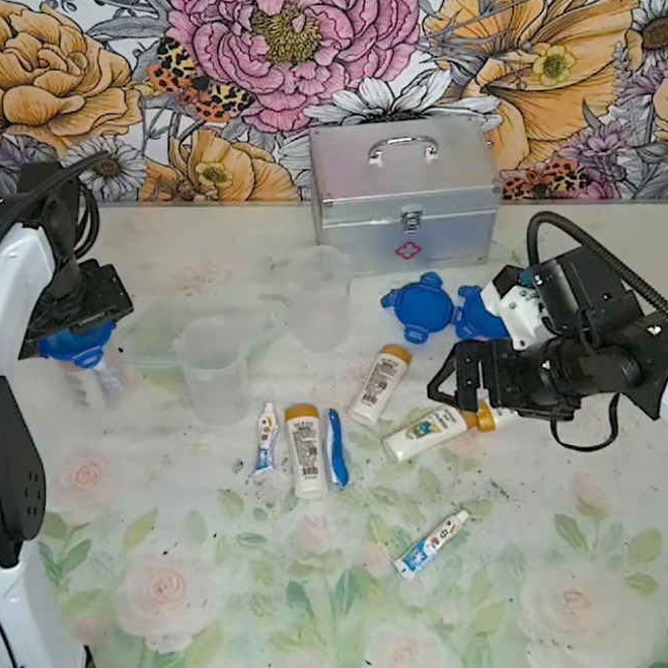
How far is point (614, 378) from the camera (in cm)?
58.4
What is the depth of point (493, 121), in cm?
115.0
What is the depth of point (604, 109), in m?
1.143
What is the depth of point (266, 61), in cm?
107.4
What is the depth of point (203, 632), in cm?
82.9
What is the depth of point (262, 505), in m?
0.918
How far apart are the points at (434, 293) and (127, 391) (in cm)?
45.3
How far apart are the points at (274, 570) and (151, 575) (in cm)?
13.8
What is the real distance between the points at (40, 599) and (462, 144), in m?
0.794
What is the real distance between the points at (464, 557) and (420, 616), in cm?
8.6
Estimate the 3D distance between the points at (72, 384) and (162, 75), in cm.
45.2
